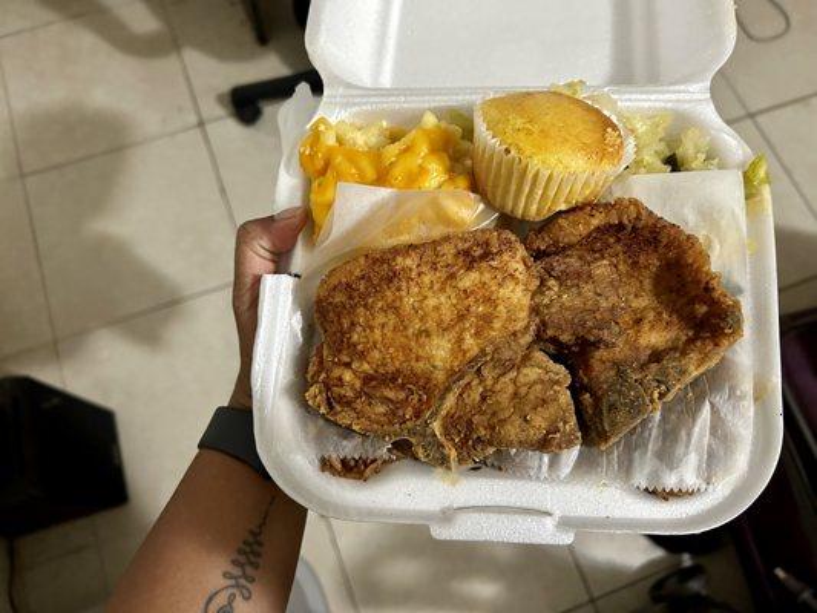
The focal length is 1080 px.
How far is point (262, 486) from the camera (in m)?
0.531
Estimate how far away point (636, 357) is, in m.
0.451
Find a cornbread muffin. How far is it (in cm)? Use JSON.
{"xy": [544, 152], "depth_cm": 46.6}
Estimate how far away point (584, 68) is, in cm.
58.8
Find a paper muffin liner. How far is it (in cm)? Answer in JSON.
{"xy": [534, 178], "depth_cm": 47.1}
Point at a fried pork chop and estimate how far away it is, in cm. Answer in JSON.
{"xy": [439, 350], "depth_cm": 45.2}
